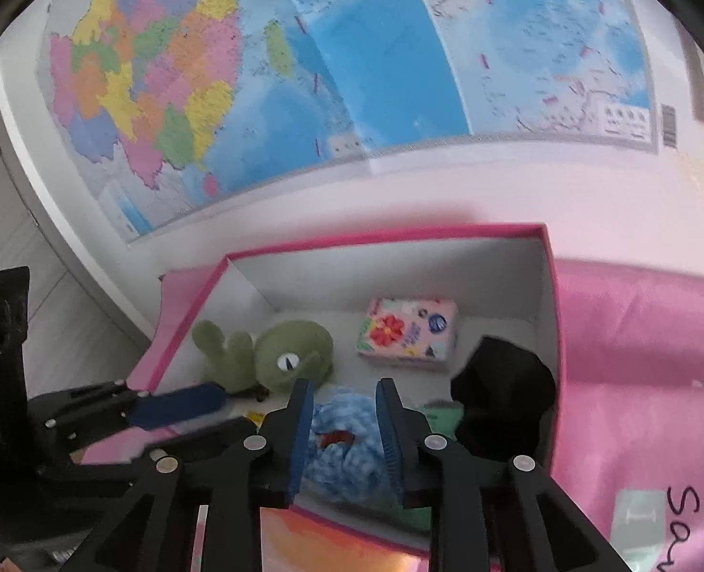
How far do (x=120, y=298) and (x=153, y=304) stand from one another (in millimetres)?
448

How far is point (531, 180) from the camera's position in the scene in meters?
0.161

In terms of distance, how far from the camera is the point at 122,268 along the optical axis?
776mm

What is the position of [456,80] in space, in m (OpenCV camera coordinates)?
(0.062, -0.124, 0.138)

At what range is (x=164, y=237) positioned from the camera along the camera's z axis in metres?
0.455

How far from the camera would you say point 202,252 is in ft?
1.395

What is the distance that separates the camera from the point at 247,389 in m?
0.236

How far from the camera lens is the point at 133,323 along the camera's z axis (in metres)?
1.149

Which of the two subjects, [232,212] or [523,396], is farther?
[232,212]

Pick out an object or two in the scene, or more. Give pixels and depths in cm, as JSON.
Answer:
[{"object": "scrunchie", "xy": [344, 449], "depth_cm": 12.9}]

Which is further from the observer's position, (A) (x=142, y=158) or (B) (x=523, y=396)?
(A) (x=142, y=158)

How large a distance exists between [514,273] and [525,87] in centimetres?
12.2

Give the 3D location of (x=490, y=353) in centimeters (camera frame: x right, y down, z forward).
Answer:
(6.2, 2.9, 12.0)

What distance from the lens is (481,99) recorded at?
0.140 metres

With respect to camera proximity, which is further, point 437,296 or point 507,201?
point 437,296

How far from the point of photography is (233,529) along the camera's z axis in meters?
0.042

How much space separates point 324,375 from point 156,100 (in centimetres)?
34.1

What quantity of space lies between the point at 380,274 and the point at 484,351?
12.1 centimetres
